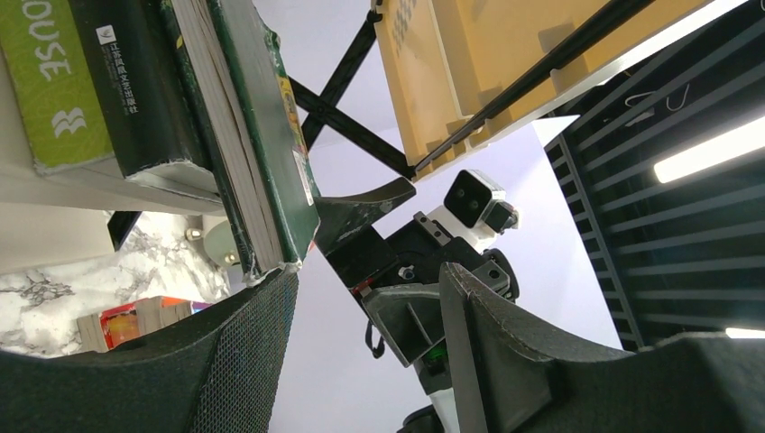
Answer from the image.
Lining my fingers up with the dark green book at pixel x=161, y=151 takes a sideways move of 0.046 m left.
